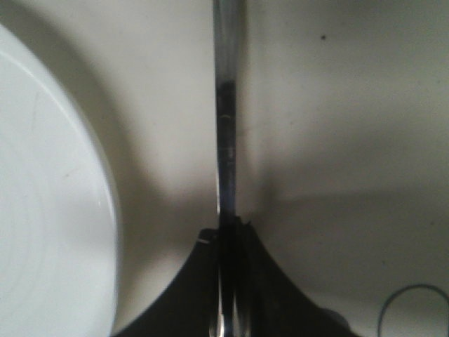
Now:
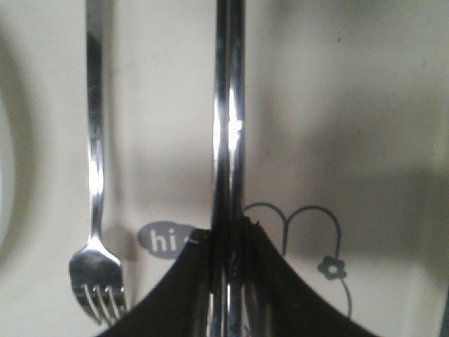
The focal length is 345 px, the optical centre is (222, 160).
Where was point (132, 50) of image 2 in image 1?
[266, 104]
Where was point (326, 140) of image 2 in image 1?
out of view
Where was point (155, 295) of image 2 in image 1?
on the gripper
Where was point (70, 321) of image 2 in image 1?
out of view
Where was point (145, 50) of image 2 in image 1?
[281, 103]
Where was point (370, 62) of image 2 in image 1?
out of view
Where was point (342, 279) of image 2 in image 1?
out of view
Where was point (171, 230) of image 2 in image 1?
hidden
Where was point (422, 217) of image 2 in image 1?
out of view
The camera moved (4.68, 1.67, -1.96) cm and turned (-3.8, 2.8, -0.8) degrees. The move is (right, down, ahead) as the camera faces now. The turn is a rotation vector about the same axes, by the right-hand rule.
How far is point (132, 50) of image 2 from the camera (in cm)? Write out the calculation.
In image 1: (266, 104)
Lens distortion: small
Without the rotation = (266, 104) rotated by (3.8, -2.8, 0.8) degrees = (250, 81)
Disparity in x = 250 - 132 = 118 px
Pixels from centre = 250 - 222 = 28 px
Depth = (focal length · move right - pixels from centre · move ahead) / disparity = (345 · 4.68 - 28 · (-1.96)) / 118 = (1614.6 - (-54.88)) / 118 = 1669.48 / 118 = 14.1 cm
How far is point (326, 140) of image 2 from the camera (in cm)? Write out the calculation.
In image 1: out of view, so can't triangulate
Depth ≈ 14.1 cm
